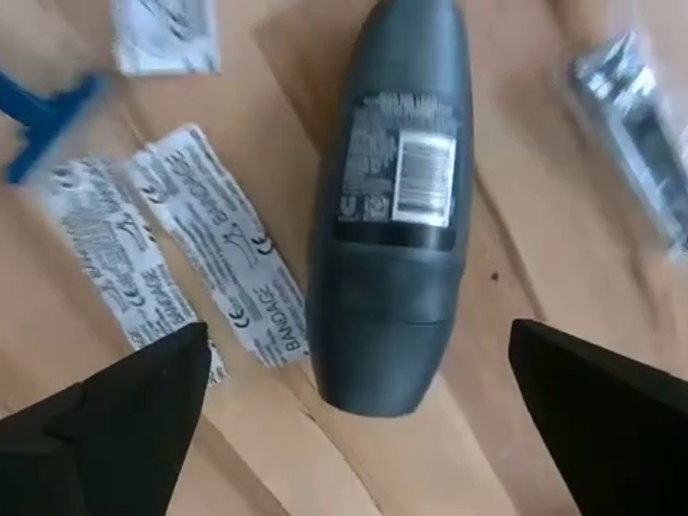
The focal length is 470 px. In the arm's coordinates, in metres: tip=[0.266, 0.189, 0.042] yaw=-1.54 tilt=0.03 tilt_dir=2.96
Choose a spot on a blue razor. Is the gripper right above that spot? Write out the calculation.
Blue razor: at (7, 93)
Spot straight below the gripper: (363, 294)
Error right in the image ≈ -0.095 m
Error up in the image ≈ 0.053 m
Image right, in the arm's axes = (cos(yaw), sin(yaw)) = (cos(-1.54), sin(-1.54)) = (0.031, -1.000)
Image up, in the arm's axes = (-sin(yaw), cos(yaw)) = (1.000, 0.031)
Move = error right × image right + error up × image up = -0.095 × (0.031, -1.000) + 0.053 × (1.000, 0.031) = (0.050, 0.097) m
New position = tip + move = (0.266, 0.189) + (0.050, 0.097) = (0.316, 0.286) m
Distance to move = √(0.050² + 0.097²) = 0.109 m
Lined up (within 0.02 m)? 0.109 ≥ 0.02, so no
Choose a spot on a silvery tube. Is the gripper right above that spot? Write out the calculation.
Silvery tube: at (652, 136)
Spot straight below the gripper: (363, 294)
Error right in the image ≈ 0.091 m
Error up in the image ≈ 0.039 m
Image right, in the arm's axes = (cos(yaw), sin(yaw)) = (cos(-1.54), sin(-1.54)) = (0.031, -1.000)
Image up, in the arm's axes = (-sin(yaw), cos(yaw)) = (1.000, 0.031)
Move = error right × image right + error up × image up = 0.091 × (0.031, -1.000) + 0.039 × (1.000, 0.031) = (0.042, -0.090) m
New position = tip + move = (0.266, 0.189) + (0.042, -0.090) = (0.308, 0.099) m
Distance to move = √(0.042² + (-0.090)²) = 0.099 m
Lined up (within 0.02 m)? 0.099 ≥ 0.02, so no
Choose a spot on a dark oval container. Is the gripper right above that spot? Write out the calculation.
Dark oval container: at (390, 215)
Spot straight below the gripper: (363, 294)
Error right in the image ≈ 0.007 m
Error up in the image ≈ 0.022 m
Image right, in the arm's axes = (cos(yaw), sin(yaw)) = (cos(-1.54), sin(-1.54)) = (0.031, -1.000)
Image up, in the arm's axes = (-sin(yaw), cos(yaw)) = (1.000, 0.031)
Move = error right × image right + error up × image up = 0.007 × (0.031, -1.000) + 0.022 × (1.000, 0.031) = (0.022, -0.006) m
New position = tip + move = (0.266, 0.189) + (0.022, -0.006) = (0.288, 0.183) m
Distance to move = √(0.022² + (-0.006)²) = 0.023 m
Lined up (within 0.02 m)? 0.023 ≥ 0.02, so no
